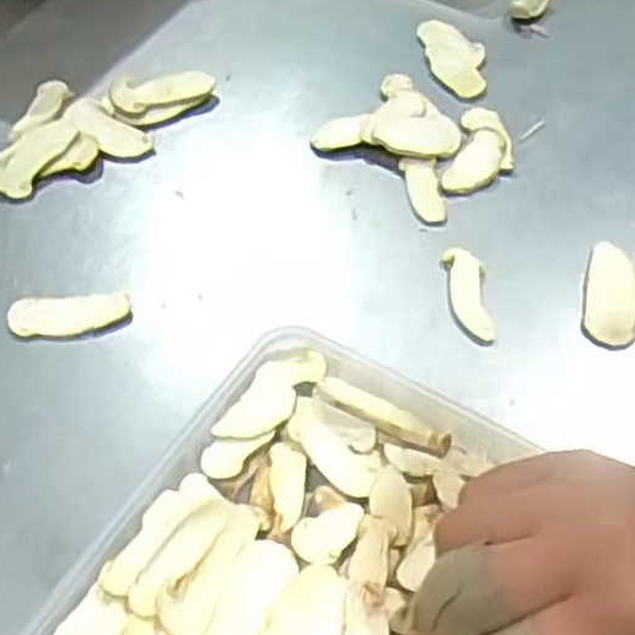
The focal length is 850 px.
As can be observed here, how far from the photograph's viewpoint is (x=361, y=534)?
0.335 meters

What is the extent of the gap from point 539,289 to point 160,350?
0.624 ft

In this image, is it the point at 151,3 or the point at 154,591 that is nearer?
the point at 154,591

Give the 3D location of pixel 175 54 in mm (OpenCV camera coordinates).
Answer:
(-90, -166, 550)

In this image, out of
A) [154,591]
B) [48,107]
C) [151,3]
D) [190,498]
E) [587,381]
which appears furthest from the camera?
[151,3]

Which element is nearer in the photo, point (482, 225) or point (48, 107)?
point (482, 225)

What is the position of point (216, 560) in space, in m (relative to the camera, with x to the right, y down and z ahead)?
(-0.038, 0.092, 0.321)

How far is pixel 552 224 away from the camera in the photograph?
449mm

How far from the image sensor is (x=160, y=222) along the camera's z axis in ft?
1.538

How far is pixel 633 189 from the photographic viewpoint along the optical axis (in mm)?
456

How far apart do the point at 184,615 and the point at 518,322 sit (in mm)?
206

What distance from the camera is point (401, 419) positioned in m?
0.370

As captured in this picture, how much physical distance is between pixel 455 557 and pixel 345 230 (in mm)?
229

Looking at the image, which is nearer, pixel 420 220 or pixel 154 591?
pixel 154 591

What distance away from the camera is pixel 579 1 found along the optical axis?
20.98 inches

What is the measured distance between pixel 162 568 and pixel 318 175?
24.3 cm

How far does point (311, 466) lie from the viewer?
36.0cm

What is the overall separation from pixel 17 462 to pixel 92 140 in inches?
7.93

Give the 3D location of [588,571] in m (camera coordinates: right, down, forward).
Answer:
(0.078, 0.073, 0.240)

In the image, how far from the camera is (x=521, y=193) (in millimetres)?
460

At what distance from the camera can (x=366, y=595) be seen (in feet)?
1.033

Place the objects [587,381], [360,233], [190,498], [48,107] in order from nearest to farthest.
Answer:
[190,498] → [587,381] → [360,233] → [48,107]

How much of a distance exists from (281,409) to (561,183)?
0.207 m
